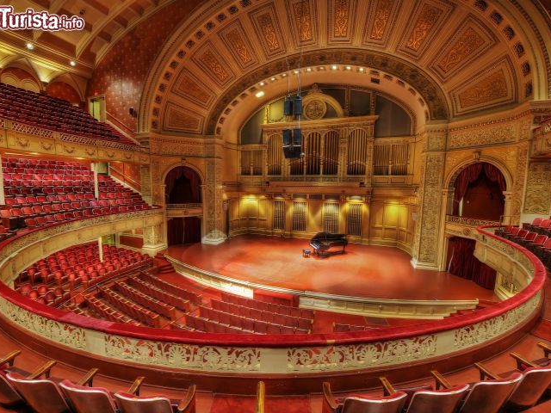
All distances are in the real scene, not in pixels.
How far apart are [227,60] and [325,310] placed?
35.8ft

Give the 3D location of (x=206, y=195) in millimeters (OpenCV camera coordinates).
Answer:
(-3674, -566, 14249)

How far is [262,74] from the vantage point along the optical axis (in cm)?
1274

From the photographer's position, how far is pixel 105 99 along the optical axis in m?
13.3

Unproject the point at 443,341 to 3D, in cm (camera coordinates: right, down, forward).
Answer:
(164, 131, 273)

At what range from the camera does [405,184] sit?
13207 mm

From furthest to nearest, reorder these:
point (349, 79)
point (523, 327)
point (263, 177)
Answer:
point (263, 177) > point (349, 79) > point (523, 327)

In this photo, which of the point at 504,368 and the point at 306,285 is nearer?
the point at 504,368

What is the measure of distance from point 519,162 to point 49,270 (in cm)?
1464

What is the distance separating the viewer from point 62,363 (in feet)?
8.81

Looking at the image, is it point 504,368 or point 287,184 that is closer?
point 504,368

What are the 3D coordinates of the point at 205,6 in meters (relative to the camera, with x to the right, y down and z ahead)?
(-2.62, -7.43, 10.03)

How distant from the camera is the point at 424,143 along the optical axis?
36.8 ft

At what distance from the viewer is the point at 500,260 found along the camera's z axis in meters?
6.51

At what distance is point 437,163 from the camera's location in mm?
10810

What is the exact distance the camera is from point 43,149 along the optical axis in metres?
8.37

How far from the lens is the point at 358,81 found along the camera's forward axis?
13.2 m

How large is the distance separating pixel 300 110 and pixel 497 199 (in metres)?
7.83

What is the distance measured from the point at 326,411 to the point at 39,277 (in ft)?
31.8

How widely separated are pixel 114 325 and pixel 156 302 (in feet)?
16.7

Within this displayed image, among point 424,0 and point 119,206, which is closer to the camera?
point 424,0

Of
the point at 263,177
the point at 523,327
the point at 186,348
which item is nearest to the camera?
the point at 186,348

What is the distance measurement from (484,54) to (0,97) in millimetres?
16535
